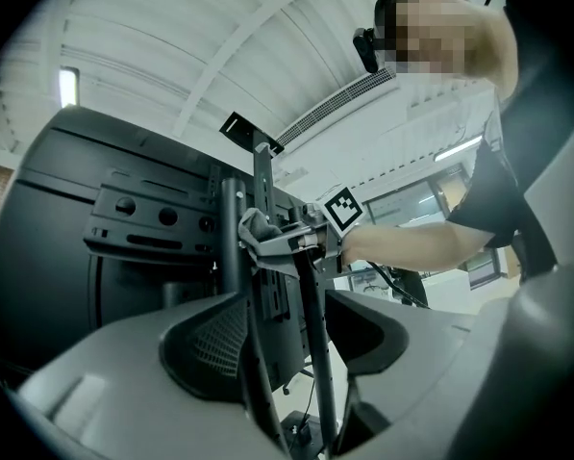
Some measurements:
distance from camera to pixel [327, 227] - 21.5 centimetres
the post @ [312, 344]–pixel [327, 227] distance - 31.4 centimetres
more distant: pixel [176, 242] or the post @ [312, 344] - The post @ [312, 344]
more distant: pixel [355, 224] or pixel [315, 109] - Pixel [315, 109]
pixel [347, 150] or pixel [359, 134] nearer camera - Pixel [359, 134]
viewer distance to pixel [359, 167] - 251.0 centimetres
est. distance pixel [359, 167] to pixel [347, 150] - 111.4 centimetres
